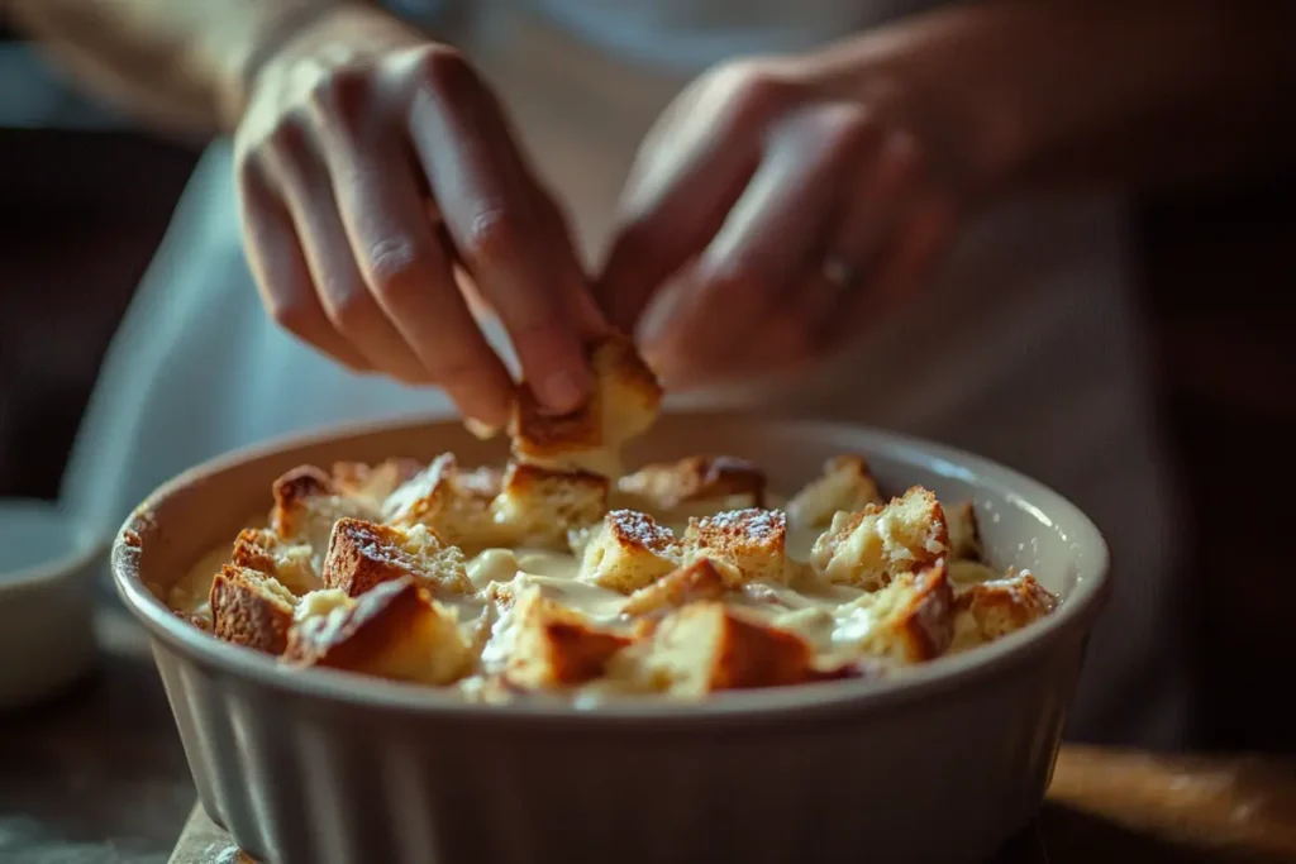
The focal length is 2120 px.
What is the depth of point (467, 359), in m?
0.636
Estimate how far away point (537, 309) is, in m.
0.630
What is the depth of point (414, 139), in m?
0.653
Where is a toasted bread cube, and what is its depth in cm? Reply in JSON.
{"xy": [385, 636], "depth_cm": 49.9}
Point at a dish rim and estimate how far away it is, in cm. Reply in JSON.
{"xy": [648, 705], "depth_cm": 45.4}
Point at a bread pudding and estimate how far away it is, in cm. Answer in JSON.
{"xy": [603, 571], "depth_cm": 56.9}
